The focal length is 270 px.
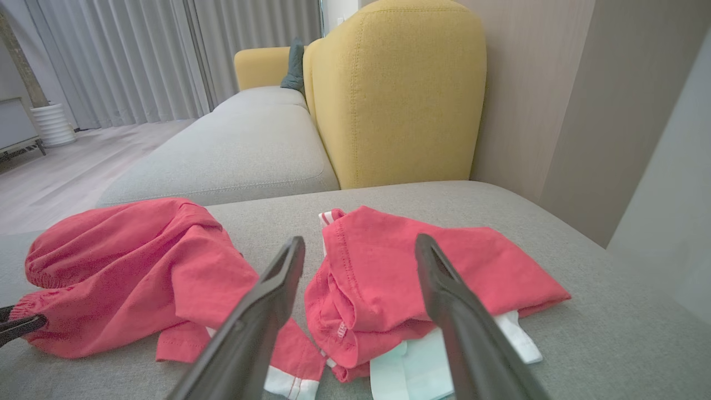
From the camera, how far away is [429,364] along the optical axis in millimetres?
192

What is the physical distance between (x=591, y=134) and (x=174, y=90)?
4011 mm

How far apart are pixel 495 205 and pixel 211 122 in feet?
3.734

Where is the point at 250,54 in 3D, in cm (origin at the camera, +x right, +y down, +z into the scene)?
(-97.3, -154.4, 248.4)

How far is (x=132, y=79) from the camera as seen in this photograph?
9.998 ft

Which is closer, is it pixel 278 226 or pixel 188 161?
pixel 278 226

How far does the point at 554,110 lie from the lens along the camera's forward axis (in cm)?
44.6

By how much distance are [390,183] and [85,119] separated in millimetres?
4304

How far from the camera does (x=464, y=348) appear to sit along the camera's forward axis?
6.6 centimetres

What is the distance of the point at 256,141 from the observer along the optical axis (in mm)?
816

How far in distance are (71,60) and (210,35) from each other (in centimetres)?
154.3

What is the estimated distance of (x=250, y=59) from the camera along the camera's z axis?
2.469 meters

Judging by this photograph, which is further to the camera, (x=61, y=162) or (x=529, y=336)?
(x=61, y=162)

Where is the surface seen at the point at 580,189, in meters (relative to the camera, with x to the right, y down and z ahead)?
(0.427, -0.062, 0.508)

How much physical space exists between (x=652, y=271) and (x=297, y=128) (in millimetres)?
1046

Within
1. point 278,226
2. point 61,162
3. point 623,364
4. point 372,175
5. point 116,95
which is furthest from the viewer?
point 116,95

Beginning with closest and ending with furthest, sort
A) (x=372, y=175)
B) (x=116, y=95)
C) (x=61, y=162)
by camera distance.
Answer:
(x=372, y=175) → (x=61, y=162) → (x=116, y=95)

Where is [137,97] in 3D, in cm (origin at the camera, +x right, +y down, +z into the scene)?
(-259.6, -147.6, 315.4)

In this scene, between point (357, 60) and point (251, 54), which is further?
point (251, 54)

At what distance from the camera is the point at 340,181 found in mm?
702

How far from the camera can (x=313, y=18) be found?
3.168 metres

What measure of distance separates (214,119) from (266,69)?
1.659 m

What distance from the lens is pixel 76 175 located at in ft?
5.757
